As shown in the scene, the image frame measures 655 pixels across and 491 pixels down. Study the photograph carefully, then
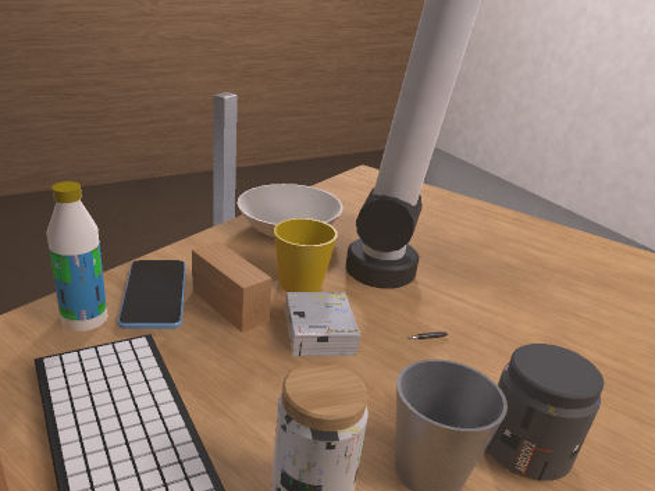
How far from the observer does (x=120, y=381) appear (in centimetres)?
56.6

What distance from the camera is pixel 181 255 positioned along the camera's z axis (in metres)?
0.85

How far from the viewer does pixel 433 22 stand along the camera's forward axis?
26.95 inches

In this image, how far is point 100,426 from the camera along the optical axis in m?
0.51

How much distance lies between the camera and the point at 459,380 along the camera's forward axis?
53.4 centimetres

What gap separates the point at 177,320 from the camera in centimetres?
68.6

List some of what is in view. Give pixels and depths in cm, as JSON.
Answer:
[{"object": "phone", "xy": [153, 295], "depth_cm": 72.9}, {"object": "jar", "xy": [545, 411], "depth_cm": 50.7}, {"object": "box", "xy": [321, 324], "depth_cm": 67.3}]

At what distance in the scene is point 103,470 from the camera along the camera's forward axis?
0.47 meters
